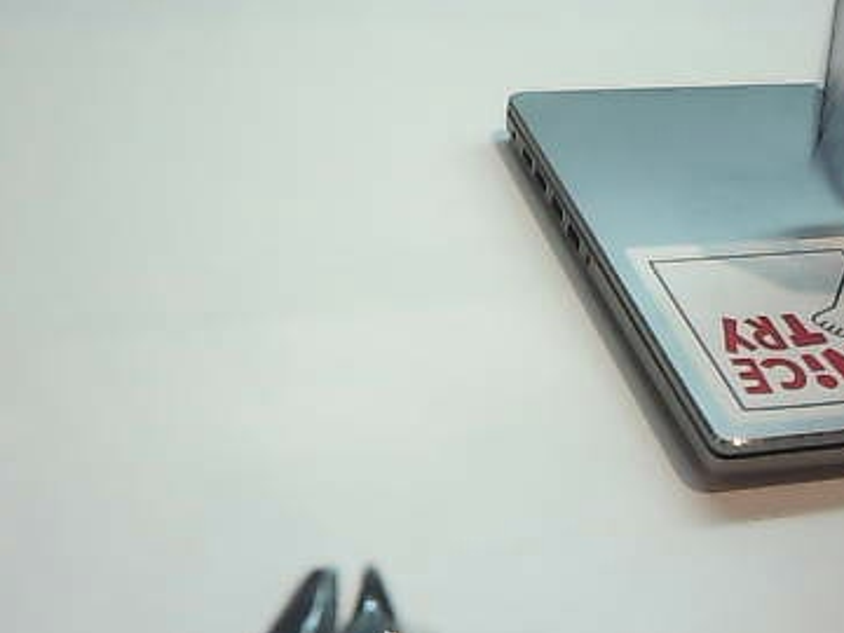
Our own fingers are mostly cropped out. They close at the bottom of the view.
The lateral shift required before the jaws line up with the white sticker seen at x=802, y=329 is 126 mm right.
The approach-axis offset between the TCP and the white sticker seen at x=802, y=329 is 226 mm.
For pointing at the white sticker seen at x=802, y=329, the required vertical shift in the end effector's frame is down.
